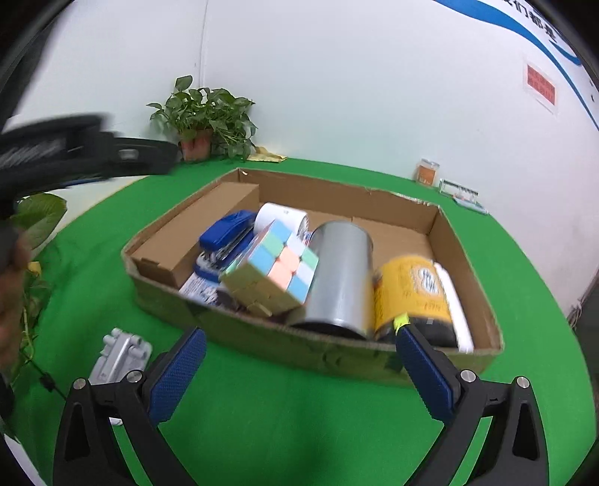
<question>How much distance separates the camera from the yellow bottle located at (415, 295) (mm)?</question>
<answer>The yellow bottle located at (415, 295) sits about 204 mm away.</answer>
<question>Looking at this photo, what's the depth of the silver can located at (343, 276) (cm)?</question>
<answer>About 23.6 cm from the camera.</answer>
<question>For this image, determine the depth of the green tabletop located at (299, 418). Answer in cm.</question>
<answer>It's 18.8 cm away.</answer>
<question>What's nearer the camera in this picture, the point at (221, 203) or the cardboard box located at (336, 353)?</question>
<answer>Looks like the cardboard box located at (336, 353).</answer>
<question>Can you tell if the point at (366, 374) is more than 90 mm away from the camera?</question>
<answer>yep</answer>
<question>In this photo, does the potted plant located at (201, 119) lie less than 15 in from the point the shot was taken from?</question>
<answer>nope</answer>
